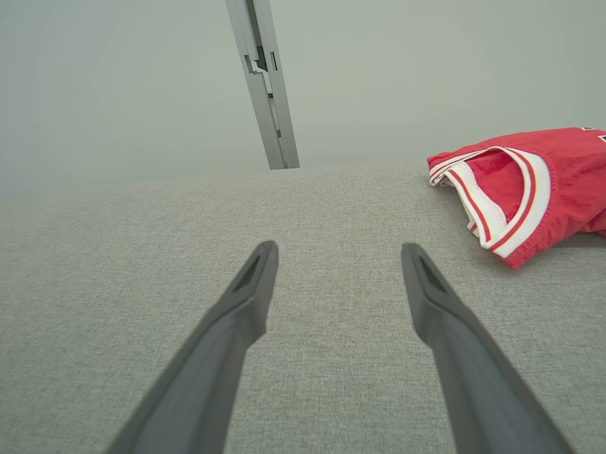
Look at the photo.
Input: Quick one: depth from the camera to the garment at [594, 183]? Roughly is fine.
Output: approx. 208 mm
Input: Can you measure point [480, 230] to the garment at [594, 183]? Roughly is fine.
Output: approx. 87 mm
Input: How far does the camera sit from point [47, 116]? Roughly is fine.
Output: approx. 783 mm
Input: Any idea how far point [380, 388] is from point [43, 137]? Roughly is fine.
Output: approx. 1000 mm
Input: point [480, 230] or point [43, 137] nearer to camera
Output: point [480, 230]
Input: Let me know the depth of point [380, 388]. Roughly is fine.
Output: approx. 177 mm
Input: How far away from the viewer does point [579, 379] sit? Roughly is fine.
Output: approx. 158 mm
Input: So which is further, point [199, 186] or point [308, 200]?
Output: point [199, 186]
